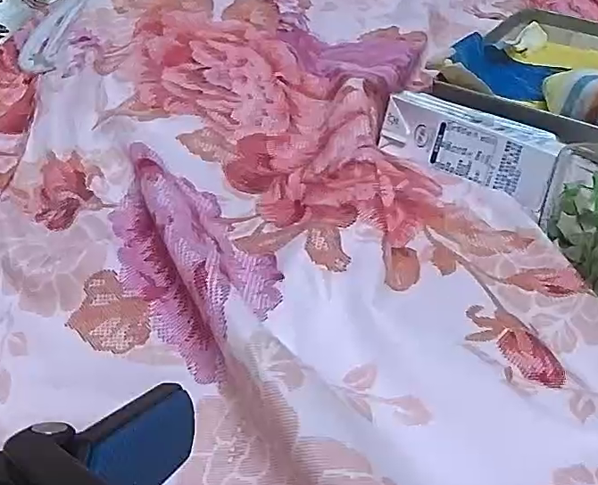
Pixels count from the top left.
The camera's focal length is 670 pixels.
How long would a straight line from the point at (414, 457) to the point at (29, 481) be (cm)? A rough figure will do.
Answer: approximately 16 centimetres
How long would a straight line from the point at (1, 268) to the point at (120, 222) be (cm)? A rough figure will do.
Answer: approximately 6 centimetres
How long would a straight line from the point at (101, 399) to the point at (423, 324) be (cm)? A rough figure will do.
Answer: approximately 13 centimetres
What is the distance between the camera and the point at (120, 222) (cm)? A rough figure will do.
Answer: approximately 29 centimetres
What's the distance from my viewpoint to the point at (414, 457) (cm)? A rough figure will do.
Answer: approximately 21 centimetres
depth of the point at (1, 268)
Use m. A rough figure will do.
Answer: approximately 0.28 metres
